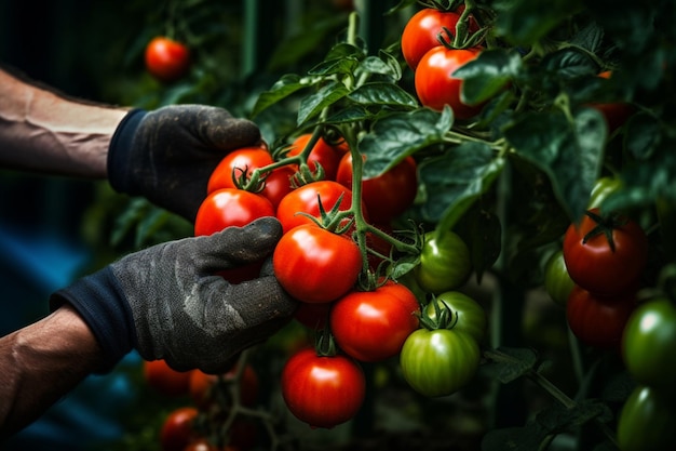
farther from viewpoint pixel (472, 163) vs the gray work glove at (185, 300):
the gray work glove at (185, 300)
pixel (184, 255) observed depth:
0.99 m
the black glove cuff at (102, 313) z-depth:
1.00 m
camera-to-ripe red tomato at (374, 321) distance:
0.92 m
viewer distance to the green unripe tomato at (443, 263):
0.96 m
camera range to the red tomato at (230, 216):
0.99 m
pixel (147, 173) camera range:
1.23 m
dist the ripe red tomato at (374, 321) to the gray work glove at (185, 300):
0.17 m
